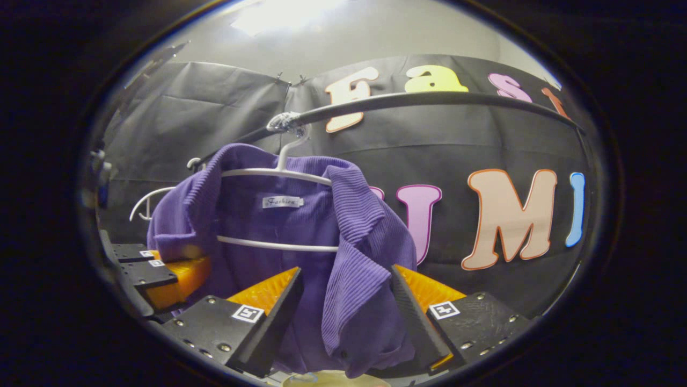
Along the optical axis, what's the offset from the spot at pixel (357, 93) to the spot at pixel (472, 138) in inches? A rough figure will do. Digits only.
-9
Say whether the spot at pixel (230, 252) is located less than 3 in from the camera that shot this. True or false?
False.
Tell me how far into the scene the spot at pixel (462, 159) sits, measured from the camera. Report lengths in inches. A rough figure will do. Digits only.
15
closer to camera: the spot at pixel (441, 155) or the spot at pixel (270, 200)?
spot at pixel (270, 200)
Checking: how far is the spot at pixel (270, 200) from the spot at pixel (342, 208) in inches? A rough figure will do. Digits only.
3
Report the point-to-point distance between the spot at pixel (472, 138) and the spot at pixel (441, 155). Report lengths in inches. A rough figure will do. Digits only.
5
